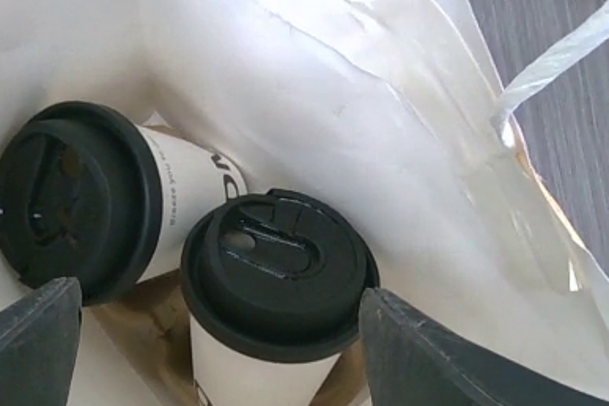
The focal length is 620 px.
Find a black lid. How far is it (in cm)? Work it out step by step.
Pixel: (277, 271)
Endpoints: (245, 354), (307, 198)
Size in pixels = sqrt((307 - 245)**2 + (354 - 198)**2) = 168 px
True size ~ 7.0 cm
Depth = focal length * true size / size in pixels = 620 * 7.0 / 168 = 25.8 cm
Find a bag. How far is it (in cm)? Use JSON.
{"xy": [337, 74], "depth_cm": 21.7}
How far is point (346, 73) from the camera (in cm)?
21.4
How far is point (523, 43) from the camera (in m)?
0.432
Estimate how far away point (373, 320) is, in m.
0.137
